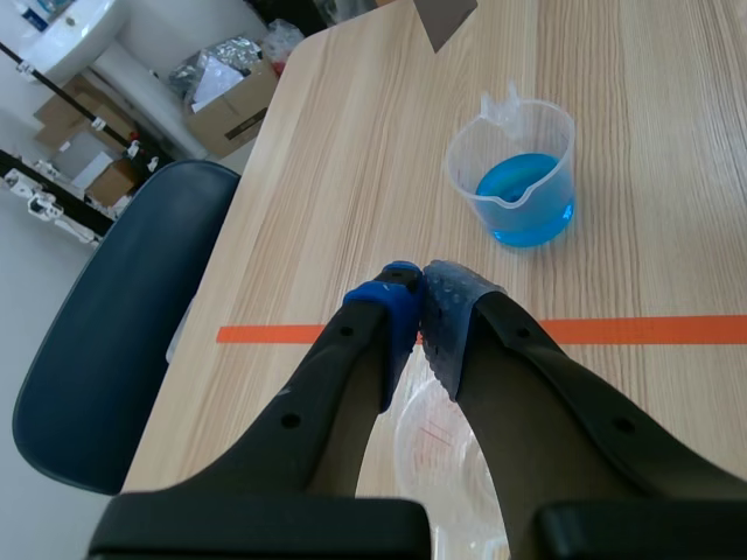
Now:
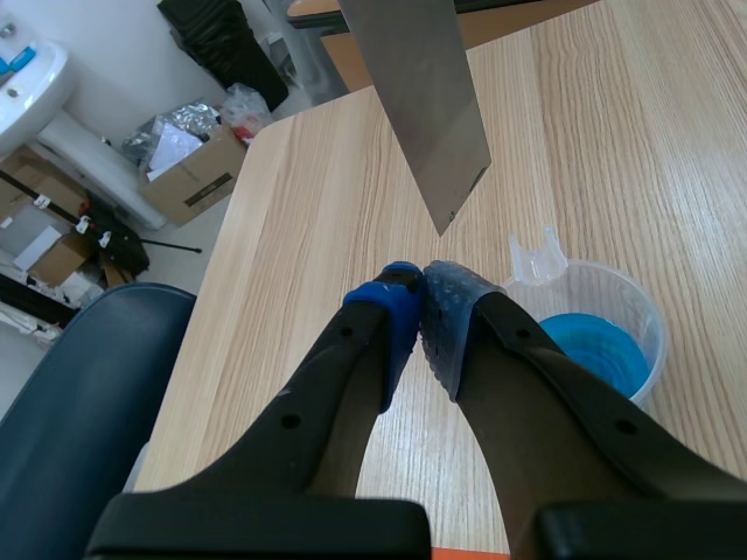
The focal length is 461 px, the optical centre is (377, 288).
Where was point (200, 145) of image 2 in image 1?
[241, 79]
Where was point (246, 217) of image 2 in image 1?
[285, 112]
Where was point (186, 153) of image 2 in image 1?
[228, 87]
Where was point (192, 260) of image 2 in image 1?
hidden
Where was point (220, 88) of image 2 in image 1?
[261, 23]
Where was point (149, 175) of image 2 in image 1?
[194, 107]
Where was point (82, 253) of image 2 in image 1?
[131, 178]
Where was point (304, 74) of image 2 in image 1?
[342, 7]
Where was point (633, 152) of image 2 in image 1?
[604, 43]
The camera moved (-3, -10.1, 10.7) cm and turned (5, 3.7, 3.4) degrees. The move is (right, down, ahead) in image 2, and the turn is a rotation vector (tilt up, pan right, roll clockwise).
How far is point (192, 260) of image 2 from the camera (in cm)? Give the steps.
Match in image 1: hidden, so can't triangulate
Depth ≈ 188.1 cm
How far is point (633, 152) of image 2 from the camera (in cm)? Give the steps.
Match in image 1: (604, 43)
Lens distortion: small
With the camera's turn undone = (604, 43) rotated by (-5, -3.7, -3.4) degrees = (547, 87)
Shift in x = 547 - 633 = -86 px
Pixels from centre = 547 - 377 = 170 px
Depth = (focal length × move right - pixels from centre × move ahead) / shift = (461 × (-3) - 170 × 10.7) / (-86) = (-1383 - 1819) / (-86) = -3202 / (-86) = 37.2 cm
